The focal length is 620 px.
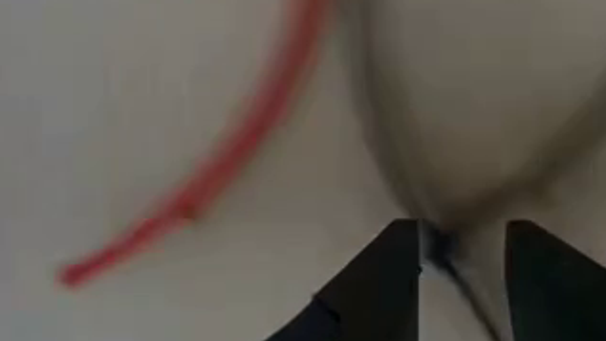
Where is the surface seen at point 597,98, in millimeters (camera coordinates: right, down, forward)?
(52, -13, 102)

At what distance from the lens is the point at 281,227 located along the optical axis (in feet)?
0.42

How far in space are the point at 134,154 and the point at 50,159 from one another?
0.02 m

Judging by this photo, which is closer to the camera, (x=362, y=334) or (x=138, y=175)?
(x=362, y=334)

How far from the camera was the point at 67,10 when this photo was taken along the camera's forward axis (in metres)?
0.13

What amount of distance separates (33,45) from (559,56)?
0.10 metres

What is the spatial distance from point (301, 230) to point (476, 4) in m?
0.06

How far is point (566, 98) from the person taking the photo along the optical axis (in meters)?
0.10

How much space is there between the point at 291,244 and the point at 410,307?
49 mm

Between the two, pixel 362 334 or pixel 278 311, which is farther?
pixel 278 311

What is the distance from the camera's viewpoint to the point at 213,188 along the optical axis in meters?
0.13

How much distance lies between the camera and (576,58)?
10.1 cm

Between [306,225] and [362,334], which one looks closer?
[362,334]

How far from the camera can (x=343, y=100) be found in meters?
0.12

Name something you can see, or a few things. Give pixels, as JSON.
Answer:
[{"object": "single red wire", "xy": [266, 98]}]

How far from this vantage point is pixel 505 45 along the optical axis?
104mm

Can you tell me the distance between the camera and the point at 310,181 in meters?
0.12

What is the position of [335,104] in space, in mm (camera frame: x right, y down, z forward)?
(6, -12, 117)
